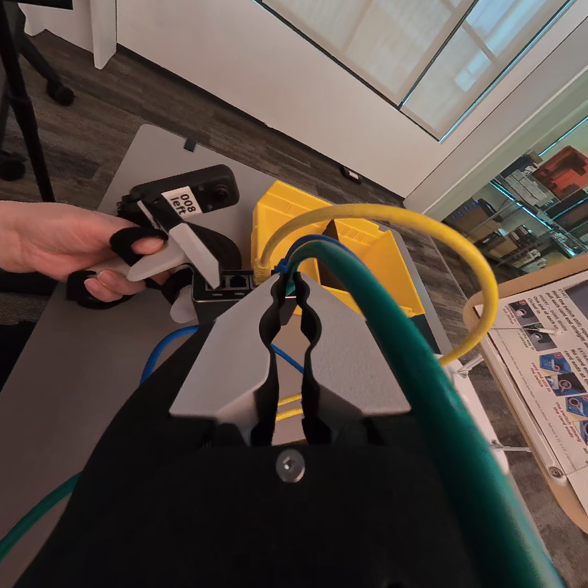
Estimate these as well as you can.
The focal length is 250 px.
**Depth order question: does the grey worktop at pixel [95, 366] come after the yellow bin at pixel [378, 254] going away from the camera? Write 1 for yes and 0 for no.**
0

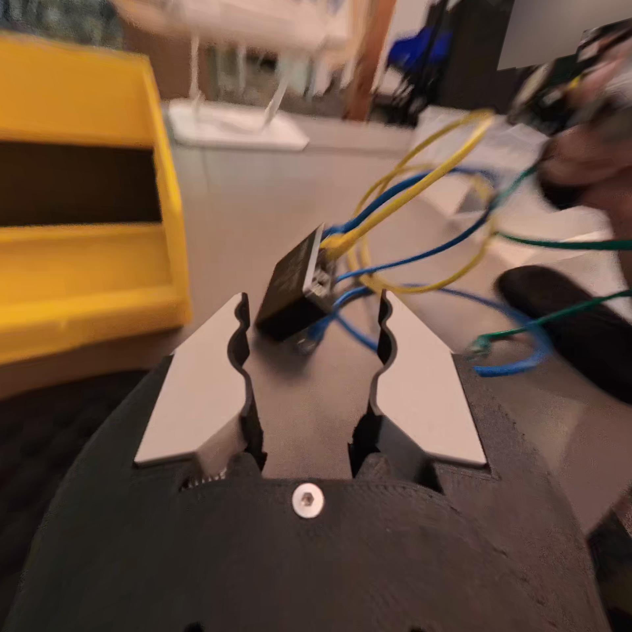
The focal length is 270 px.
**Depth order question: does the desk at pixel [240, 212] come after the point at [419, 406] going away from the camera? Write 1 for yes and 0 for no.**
1

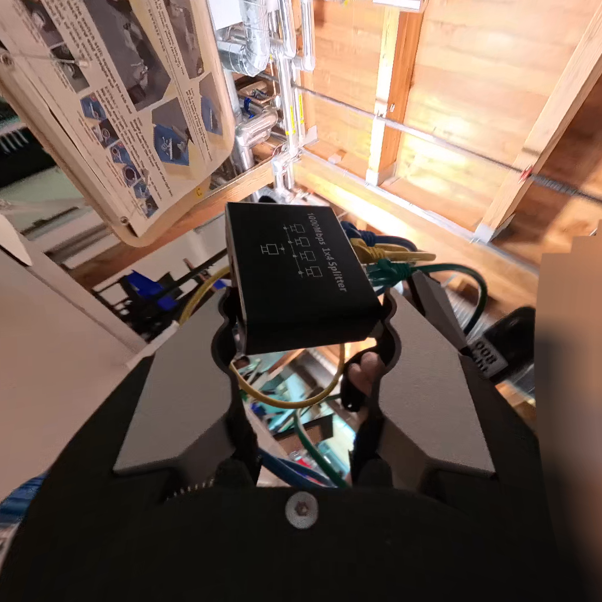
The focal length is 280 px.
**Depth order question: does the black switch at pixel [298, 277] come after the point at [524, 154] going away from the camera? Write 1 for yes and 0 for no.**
0

